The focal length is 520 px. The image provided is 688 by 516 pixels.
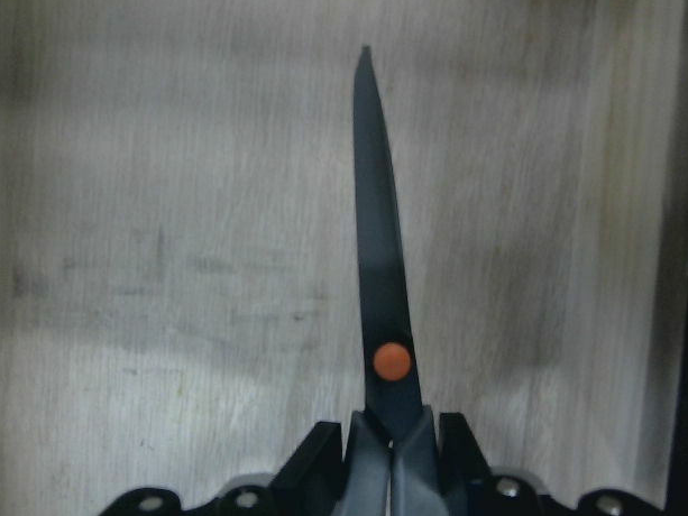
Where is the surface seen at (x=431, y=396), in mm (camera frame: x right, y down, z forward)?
(31, 50, 186)

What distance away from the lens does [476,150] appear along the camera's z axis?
0.18 m

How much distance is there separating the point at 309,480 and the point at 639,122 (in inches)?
5.28

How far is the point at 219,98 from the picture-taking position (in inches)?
7.08

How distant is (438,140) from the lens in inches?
7.17

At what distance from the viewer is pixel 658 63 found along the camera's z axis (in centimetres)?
14.2

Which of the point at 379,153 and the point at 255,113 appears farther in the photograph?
the point at 255,113

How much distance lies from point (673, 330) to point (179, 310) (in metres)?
0.15

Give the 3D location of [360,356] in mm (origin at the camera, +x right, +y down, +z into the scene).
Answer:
(6, 35, 184)

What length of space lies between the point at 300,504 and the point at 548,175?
13.7 cm

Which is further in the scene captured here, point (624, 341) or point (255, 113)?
point (255, 113)

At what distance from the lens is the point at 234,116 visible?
18.0 centimetres

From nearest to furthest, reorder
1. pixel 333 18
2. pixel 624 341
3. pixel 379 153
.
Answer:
pixel 379 153 < pixel 624 341 < pixel 333 18

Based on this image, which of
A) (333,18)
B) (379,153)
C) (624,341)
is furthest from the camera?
(333,18)

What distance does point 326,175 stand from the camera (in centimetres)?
18.1

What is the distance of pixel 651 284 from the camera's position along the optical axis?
13.9 cm

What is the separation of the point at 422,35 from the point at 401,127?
33 millimetres

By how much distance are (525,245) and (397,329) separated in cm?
7.9

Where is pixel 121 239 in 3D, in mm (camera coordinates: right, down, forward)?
(-78, -6, 181)

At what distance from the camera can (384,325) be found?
130 mm

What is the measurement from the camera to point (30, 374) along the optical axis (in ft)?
0.60

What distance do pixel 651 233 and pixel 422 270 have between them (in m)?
0.07

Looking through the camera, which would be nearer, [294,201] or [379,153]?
[379,153]
